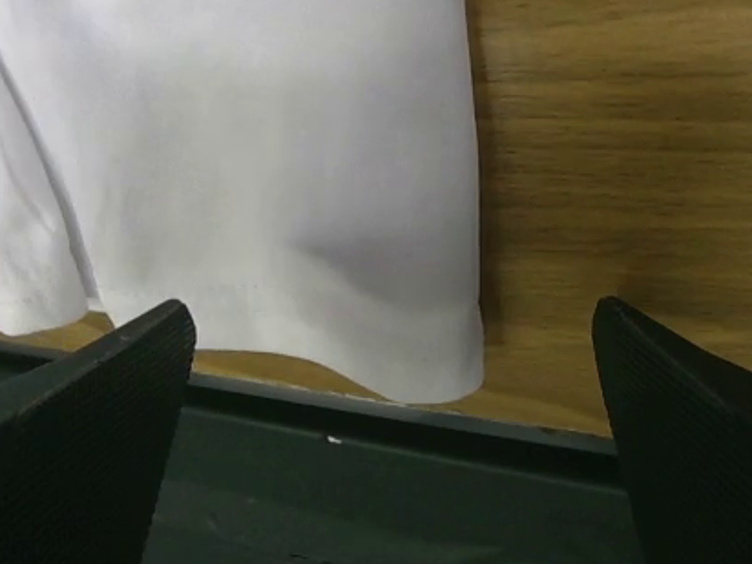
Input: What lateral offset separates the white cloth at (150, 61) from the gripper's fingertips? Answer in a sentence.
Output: The sideways correction needed to align the end effector with the white cloth at (150, 61) is 0.051 meters left.
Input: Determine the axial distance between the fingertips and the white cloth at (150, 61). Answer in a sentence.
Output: Only counting the approach direction, the white cloth at (150, 61) is forward of the fingertip plane by 0.044 meters.
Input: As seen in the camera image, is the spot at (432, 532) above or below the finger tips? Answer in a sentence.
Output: In the camera image, the spot at (432, 532) is below the finger tips.
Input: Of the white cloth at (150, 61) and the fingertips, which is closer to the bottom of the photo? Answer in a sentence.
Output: The fingertips are closer to the bottom edge than the white cloth at (150, 61).
